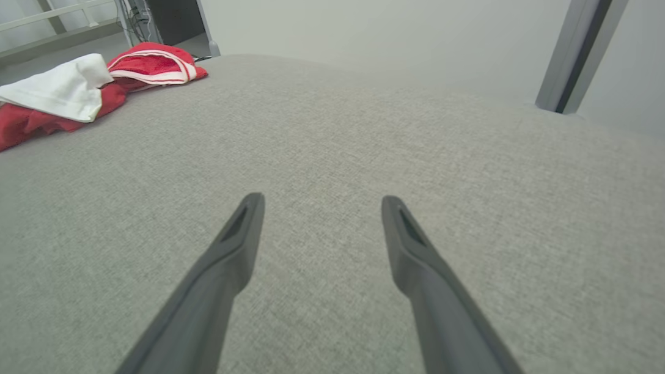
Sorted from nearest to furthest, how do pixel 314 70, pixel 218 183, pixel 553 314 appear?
1. pixel 553 314
2. pixel 218 183
3. pixel 314 70

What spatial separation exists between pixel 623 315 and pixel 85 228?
29.4 centimetres

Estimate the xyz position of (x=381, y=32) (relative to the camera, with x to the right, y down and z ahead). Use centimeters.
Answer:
(10.3, -32.5, 63.1)

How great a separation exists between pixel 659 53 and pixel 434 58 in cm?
32.5

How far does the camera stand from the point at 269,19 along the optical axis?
81.7 centimetres

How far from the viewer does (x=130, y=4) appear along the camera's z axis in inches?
71.49

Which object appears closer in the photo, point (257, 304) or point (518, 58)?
point (257, 304)

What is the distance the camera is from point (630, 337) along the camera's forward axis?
4.75 inches

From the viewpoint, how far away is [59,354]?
0.131m

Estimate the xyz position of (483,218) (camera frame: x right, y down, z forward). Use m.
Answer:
(0.087, 0.018, 0.175)

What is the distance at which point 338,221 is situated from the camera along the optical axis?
17.7 cm

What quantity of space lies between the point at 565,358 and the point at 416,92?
0.924ft

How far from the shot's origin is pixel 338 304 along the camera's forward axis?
139mm

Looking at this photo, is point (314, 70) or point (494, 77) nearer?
point (314, 70)

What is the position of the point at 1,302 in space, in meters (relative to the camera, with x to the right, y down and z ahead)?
(-0.183, 0.064, 0.153)

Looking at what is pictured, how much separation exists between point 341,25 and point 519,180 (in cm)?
61.4

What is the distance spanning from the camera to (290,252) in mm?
161

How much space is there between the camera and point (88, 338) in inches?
5.30

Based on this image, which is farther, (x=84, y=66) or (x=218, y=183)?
(x=84, y=66)

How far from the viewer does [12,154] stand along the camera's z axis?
10.76 inches

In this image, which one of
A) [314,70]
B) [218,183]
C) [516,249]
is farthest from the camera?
[314,70]

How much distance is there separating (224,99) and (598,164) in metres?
0.337

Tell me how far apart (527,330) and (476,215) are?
2.65 inches
